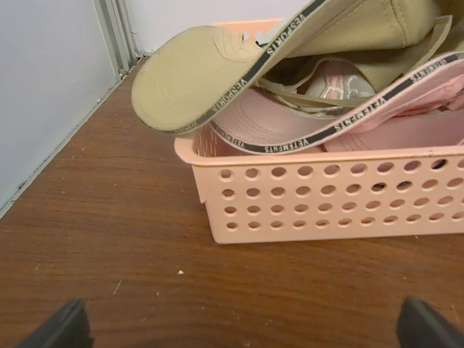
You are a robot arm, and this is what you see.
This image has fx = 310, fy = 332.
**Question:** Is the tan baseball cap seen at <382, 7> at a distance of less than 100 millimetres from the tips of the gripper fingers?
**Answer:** No

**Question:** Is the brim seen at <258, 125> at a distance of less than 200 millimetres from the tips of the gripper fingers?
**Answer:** Yes

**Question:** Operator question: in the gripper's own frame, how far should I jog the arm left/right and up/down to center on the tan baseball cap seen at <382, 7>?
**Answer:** Right by 85 millimetres / up by 65 millimetres

